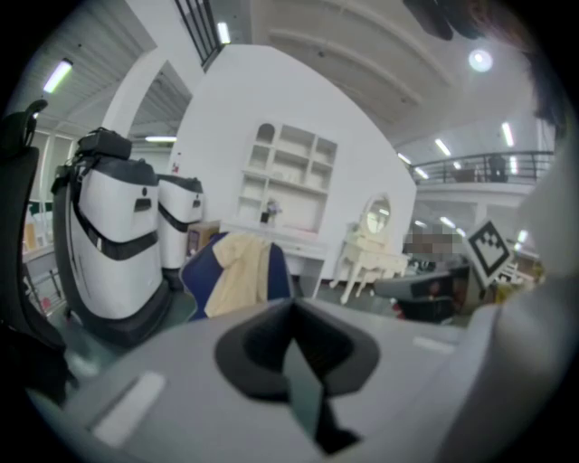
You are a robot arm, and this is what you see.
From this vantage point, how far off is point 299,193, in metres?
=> The camera is 1.66 metres from point 299,193.
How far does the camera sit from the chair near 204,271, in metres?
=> About 0.45 metres from the camera.
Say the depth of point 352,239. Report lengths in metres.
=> The camera is 1.79 metres from point 352,239.
